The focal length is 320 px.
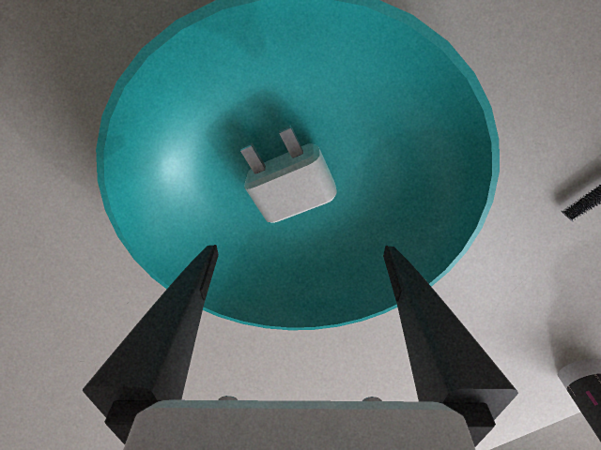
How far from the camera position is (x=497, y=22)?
14.5 cm

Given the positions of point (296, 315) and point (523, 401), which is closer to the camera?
point (296, 315)

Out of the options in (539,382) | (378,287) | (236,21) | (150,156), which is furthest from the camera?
(539,382)

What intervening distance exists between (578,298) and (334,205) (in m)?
0.230

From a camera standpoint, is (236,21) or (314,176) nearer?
(236,21)

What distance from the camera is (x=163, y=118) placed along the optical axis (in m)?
0.149

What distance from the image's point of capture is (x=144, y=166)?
0.522ft

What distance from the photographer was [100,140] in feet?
0.429

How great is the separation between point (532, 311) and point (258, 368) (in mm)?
257

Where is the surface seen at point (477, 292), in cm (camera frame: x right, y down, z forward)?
(14.2, 5.4, 25.9)

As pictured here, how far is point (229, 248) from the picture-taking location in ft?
0.688

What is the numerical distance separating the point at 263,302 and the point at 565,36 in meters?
0.213

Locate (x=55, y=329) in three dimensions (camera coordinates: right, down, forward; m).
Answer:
(-0.214, 0.092, 0.282)

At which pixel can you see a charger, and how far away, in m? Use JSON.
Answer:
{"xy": [288, 179], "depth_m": 0.164}

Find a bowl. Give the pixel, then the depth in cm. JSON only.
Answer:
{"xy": [336, 98], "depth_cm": 16.0}

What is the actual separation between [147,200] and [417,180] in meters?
0.146

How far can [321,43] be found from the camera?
0.133m

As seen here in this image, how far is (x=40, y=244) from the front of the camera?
222 mm

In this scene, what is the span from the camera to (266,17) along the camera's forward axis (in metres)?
0.117
